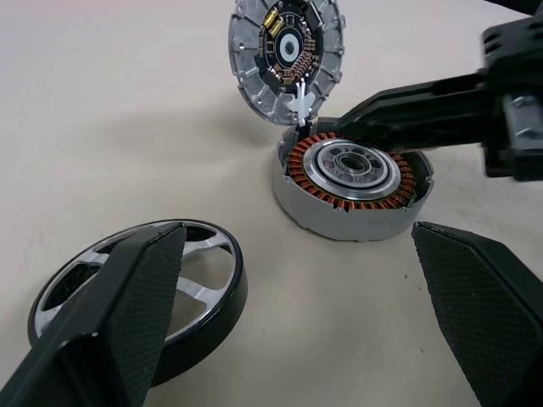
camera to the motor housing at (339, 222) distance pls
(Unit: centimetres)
17.7

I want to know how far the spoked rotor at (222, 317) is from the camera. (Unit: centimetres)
11.7

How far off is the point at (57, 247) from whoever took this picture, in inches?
6.7

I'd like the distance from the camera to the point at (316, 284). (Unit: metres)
0.166

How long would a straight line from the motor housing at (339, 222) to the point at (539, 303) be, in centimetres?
11.8

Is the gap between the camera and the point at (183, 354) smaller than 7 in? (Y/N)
Y

